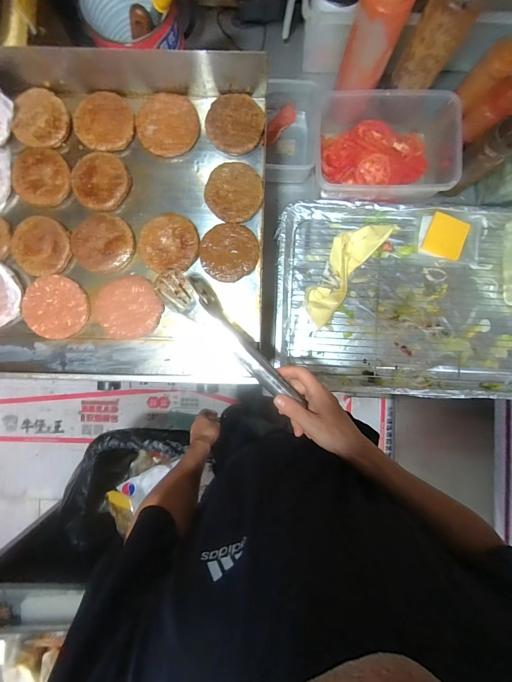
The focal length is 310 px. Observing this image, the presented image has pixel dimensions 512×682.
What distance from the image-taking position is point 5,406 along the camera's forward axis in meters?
1.317

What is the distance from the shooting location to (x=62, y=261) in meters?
0.494

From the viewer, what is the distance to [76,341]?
0.511m

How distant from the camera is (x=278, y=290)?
64.0cm

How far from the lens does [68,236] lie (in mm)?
493

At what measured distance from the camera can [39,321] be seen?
49.3 centimetres

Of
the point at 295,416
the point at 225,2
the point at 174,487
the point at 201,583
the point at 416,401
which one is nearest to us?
the point at 201,583

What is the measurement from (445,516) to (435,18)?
67.1 cm

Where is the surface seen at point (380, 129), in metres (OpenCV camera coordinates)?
(0.238, -0.405, 0.595)

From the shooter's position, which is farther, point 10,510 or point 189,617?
point 10,510

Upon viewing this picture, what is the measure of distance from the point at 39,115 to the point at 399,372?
78.3 cm

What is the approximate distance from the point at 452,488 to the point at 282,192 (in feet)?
3.511

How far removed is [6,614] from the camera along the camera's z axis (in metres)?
0.588

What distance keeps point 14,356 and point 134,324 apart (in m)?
0.212

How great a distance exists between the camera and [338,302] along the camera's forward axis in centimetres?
58.7

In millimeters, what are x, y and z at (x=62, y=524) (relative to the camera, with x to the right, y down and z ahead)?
(-502, 477, 806)

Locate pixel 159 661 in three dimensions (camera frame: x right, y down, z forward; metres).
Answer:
(-0.061, 0.202, 0.195)

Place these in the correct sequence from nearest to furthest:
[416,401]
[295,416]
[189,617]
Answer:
[189,617], [295,416], [416,401]

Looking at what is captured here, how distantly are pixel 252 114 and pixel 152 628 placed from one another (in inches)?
24.36

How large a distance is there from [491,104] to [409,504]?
62.9 cm

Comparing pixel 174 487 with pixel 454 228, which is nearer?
pixel 174 487

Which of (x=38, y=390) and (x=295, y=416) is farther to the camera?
(x=38, y=390)

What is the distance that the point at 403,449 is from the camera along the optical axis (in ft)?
4.250
